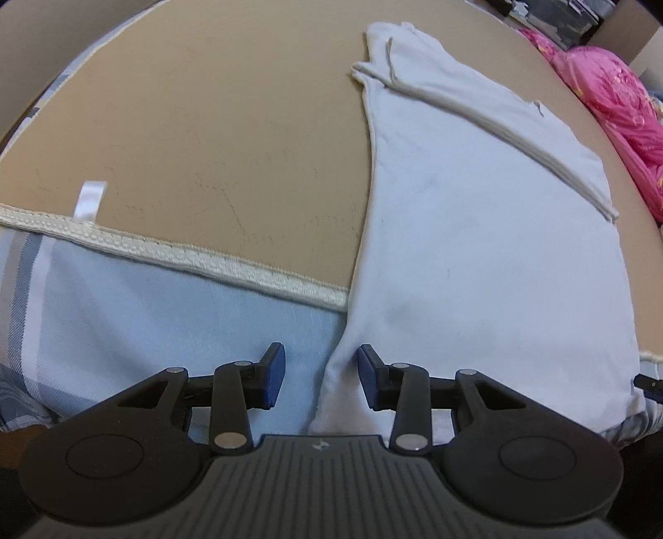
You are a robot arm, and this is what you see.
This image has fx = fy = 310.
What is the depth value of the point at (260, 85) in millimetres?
256 mm
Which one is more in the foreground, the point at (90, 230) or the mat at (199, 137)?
the point at (90, 230)
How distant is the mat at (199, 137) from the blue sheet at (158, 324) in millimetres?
151 mm
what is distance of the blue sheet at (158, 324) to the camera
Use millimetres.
158 mm
